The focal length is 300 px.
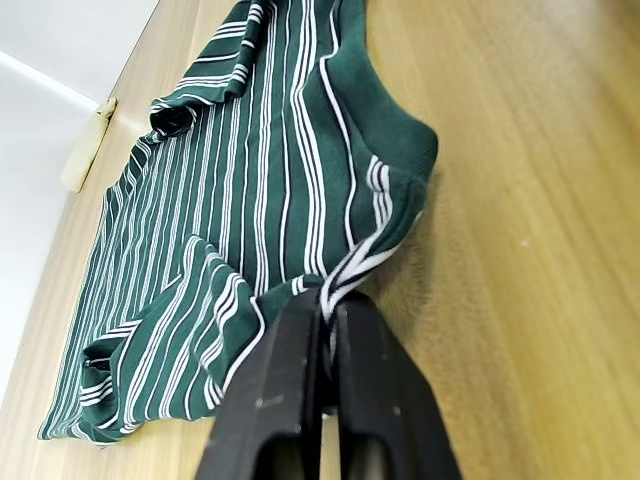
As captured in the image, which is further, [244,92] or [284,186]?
[244,92]

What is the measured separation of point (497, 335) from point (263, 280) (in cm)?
9.6

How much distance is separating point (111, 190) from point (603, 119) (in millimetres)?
505

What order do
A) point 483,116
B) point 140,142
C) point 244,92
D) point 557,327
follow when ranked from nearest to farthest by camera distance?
point 557,327 → point 483,116 → point 244,92 → point 140,142

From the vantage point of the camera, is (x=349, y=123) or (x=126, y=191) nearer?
(x=349, y=123)

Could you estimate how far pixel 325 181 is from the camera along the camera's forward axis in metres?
0.13

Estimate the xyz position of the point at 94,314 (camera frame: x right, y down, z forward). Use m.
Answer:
(-0.250, 0.060, 0.330)

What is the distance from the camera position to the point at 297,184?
145 millimetres

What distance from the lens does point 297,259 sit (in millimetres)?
123

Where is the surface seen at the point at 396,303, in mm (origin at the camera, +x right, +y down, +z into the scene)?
(25, 16, 106)

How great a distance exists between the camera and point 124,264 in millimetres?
312

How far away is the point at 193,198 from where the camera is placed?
0.782 ft

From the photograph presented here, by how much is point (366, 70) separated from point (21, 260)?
2.840ft

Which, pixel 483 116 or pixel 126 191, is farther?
pixel 126 191

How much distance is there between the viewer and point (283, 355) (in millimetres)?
64

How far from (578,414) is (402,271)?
0.192 ft

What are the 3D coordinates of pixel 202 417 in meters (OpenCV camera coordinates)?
(-0.060, 0.078, 0.150)

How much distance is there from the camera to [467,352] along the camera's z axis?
0.09m

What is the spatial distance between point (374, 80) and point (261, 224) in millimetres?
85

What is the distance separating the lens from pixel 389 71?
0.14 m

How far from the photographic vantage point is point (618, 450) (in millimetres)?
65

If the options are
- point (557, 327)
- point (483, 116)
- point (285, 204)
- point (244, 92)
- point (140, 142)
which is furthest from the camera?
point (140, 142)

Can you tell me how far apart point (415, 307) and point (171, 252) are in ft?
0.67
